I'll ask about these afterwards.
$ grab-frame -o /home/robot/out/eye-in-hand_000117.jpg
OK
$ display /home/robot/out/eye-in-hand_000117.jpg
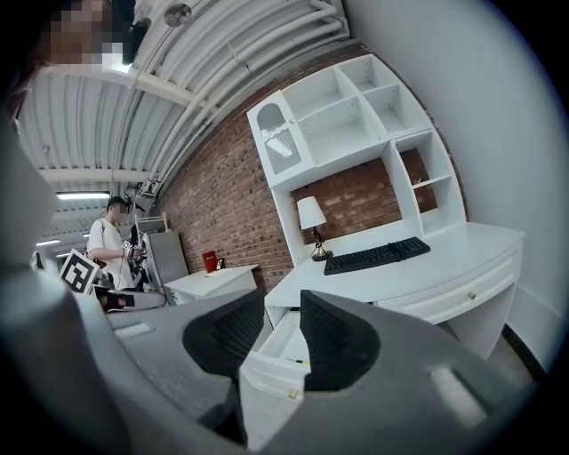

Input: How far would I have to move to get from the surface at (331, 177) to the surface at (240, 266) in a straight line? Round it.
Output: ~1.3 m.
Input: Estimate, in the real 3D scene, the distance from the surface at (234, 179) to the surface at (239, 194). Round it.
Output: ~0.2 m.
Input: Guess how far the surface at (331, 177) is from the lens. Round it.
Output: ~0.9 m.
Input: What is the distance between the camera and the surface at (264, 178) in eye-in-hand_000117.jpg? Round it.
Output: ~1.2 m.
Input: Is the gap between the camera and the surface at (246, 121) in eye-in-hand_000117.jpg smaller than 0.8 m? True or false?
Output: False.
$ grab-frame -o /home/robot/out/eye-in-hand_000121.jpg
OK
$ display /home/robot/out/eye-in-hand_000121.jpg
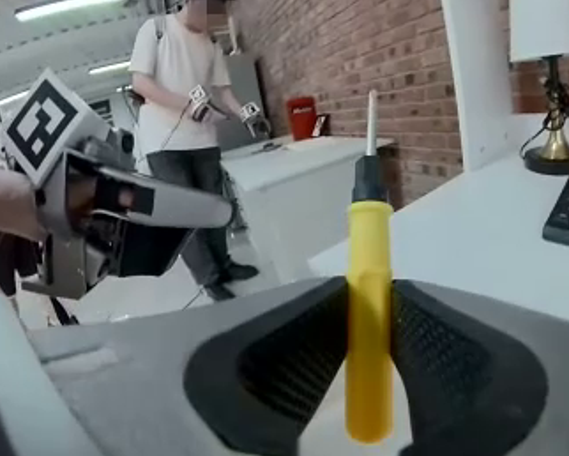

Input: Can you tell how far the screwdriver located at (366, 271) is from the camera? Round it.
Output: ~0.1 m.
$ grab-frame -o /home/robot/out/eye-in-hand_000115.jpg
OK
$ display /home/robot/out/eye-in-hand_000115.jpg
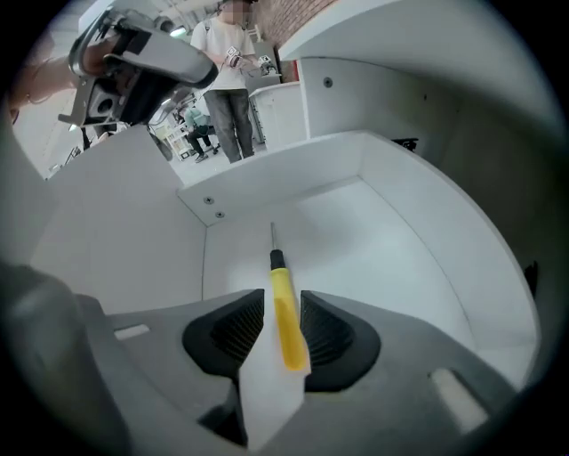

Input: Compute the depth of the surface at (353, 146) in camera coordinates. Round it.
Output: ~0.2 m.
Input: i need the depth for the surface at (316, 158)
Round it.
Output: ~0.2 m.
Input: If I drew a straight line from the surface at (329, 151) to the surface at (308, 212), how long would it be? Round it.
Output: ~0.1 m.
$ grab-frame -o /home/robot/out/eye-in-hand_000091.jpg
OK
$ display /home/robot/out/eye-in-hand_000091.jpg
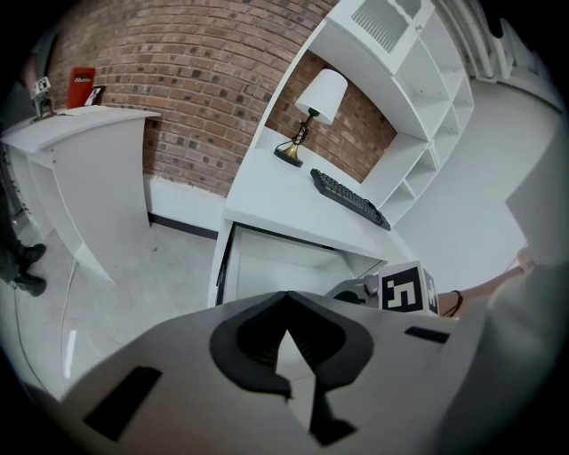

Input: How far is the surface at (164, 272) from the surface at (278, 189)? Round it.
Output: ~0.9 m.
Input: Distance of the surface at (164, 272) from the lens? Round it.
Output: ~0.6 m.
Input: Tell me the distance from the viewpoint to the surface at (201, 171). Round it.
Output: ~0.7 m.
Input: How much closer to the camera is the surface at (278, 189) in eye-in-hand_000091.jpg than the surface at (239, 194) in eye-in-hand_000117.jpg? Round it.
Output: 1.1 m.
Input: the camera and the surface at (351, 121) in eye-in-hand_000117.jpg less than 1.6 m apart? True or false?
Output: True.
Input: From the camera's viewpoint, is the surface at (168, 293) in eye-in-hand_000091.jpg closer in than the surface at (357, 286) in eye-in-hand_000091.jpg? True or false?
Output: False.
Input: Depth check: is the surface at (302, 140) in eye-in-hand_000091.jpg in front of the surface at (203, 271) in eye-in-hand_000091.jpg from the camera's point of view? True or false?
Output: True.
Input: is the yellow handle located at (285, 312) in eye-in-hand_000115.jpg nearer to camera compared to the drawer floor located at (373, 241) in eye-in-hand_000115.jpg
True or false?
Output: True.
